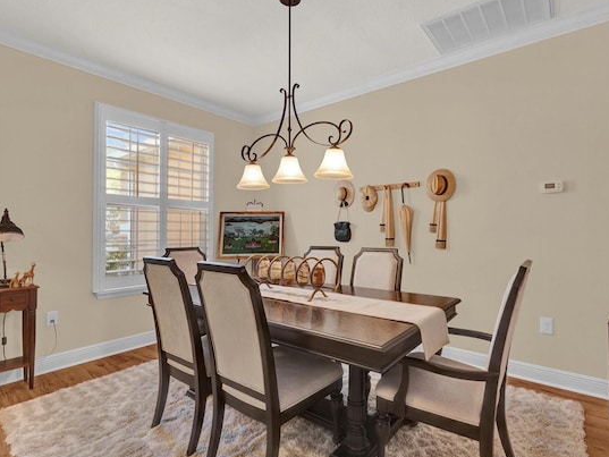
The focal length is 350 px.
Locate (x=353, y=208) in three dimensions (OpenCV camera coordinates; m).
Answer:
(0.54, -0.22, 3.73)

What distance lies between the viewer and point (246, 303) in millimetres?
1455

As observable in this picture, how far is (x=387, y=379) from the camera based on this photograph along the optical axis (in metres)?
1.65

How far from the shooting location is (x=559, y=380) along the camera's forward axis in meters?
2.51

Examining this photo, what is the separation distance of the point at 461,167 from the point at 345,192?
121 cm

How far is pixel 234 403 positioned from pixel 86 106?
9.88 feet

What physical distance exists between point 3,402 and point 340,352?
103 inches

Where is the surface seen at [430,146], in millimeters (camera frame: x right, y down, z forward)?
(1174, -759, 3156)

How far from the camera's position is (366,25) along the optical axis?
257 cm

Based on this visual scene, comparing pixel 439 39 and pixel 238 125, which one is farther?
pixel 238 125

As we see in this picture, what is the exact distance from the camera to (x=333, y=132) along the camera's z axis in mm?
4008

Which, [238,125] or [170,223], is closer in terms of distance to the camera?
[170,223]

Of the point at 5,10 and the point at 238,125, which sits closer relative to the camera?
the point at 5,10

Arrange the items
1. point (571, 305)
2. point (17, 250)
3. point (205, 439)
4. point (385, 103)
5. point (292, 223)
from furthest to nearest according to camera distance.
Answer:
point (292, 223), point (385, 103), point (17, 250), point (571, 305), point (205, 439)

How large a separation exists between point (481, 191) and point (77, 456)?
10.6ft

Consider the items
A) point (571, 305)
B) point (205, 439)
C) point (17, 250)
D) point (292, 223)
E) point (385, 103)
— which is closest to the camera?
point (205, 439)

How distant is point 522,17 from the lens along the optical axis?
2.43 meters

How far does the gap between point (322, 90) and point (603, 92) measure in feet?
8.06

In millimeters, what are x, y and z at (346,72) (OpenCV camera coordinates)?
(414, -1517, 3336)

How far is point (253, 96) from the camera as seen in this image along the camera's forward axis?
400 cm

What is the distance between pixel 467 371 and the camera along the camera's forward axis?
1.36m

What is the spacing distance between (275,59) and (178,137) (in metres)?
1.51

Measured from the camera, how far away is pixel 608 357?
2.33 meters
